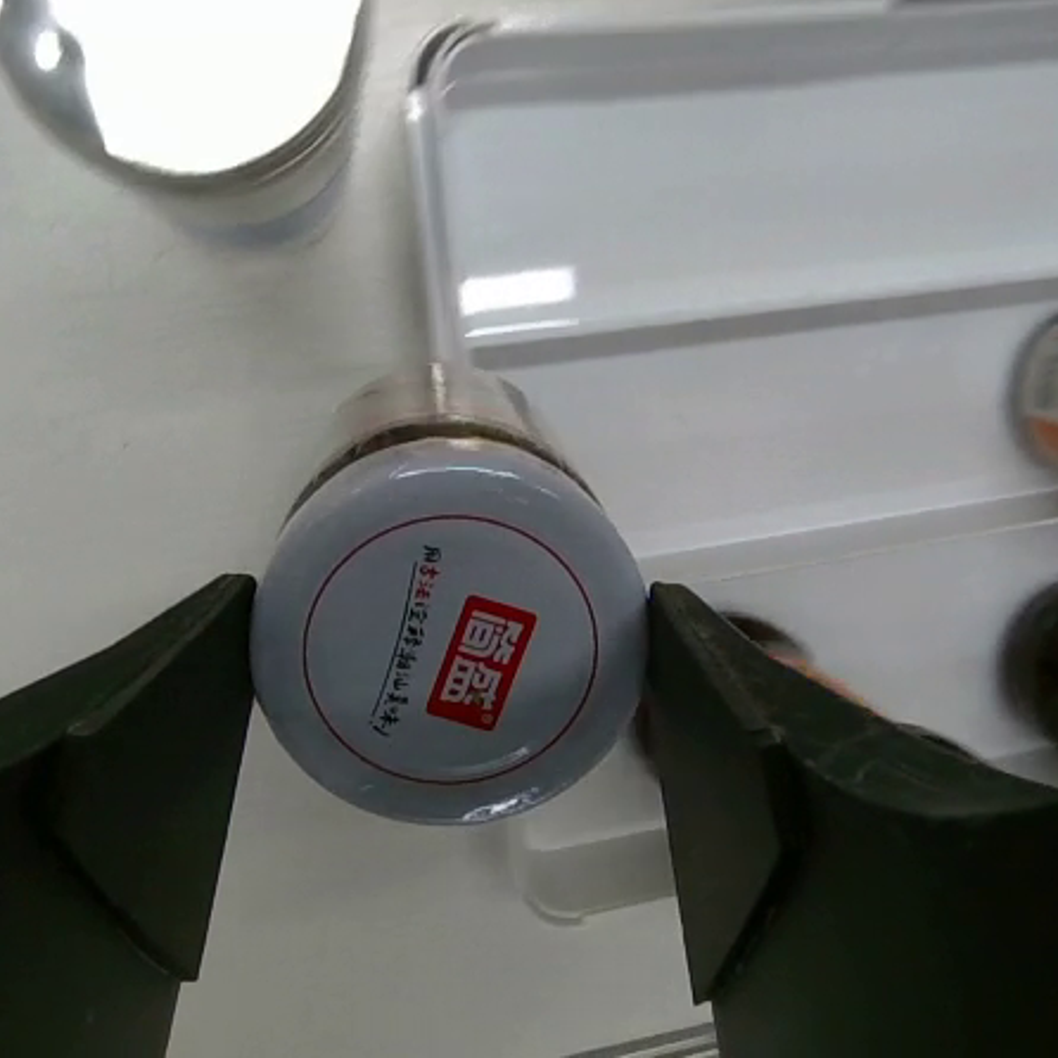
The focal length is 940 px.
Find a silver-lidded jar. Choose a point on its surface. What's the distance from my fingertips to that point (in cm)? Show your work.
Where the fingertips would meet: pixel (451, 603), depth ≈ 14.9 cm
Silver-lidded jar: pixel (447, 632), depth ≈ 13.4 cm
Forward = object depth - fingertip depth = 13.4 - 14.9 = -1.5 cm
Right of the fingertips ≈ 0.0 cm
Down from the fingertips ≈ 0.2 cm
Distance = √(forward² + right² + down²) = √((-1.5)² + 0.0² + 0.2²) = 1.5 cm
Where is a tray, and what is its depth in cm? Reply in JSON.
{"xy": [757, 240], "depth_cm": 30.2}
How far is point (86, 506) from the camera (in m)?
0.290
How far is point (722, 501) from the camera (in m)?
0.316
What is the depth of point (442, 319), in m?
0.255
